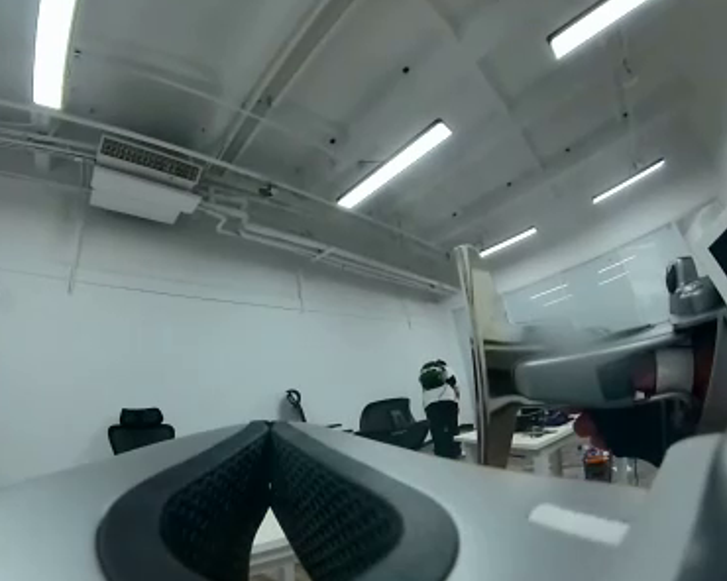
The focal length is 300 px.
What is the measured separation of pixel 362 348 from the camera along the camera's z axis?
19.731m

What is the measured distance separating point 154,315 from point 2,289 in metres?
6.284

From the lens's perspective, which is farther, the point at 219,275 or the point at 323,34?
the point at 219,275

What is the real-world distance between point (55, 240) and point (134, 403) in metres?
7.637

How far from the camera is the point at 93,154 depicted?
25.272 feet

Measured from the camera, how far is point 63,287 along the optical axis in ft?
24.977

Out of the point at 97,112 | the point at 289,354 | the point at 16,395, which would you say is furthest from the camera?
the point at 289,354

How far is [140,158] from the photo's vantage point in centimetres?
800.9

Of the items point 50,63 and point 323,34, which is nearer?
point 50,63

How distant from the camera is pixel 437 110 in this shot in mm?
13813

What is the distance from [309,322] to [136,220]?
426.44 inches

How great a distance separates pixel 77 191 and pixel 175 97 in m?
6.443

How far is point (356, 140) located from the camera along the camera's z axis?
14.391 m

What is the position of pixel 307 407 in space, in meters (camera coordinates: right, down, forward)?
(-2.720, 6.184, 14.873)

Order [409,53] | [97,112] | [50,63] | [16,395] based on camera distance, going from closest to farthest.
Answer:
[50,63]
[16,395]
[97,112]
[409,53]

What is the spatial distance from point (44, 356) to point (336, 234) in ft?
56.482

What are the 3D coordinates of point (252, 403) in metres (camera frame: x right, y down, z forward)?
(-4.909, 5.336, 12.552)

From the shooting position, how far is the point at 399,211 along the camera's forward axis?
2184.6 cm

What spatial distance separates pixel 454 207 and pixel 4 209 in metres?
27.223

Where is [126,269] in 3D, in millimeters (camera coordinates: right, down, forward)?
(-9895, -893, 9894)

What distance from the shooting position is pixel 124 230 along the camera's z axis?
10.249m

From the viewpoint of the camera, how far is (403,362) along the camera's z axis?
22.643 metres

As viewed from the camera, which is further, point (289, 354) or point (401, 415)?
point (289, 354)
